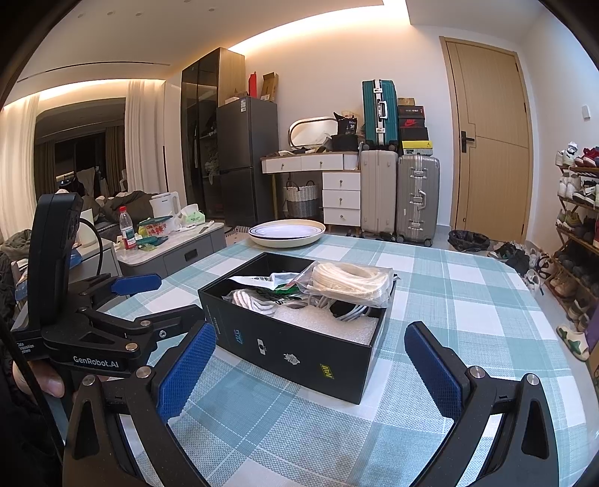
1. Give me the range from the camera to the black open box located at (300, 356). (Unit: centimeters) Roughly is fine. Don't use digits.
seventeen centimetres
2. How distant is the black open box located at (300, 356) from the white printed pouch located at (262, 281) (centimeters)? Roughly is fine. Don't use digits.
eight centimetres
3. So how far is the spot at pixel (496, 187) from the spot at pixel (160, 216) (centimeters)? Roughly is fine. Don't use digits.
two hundred eighty-five centimetres
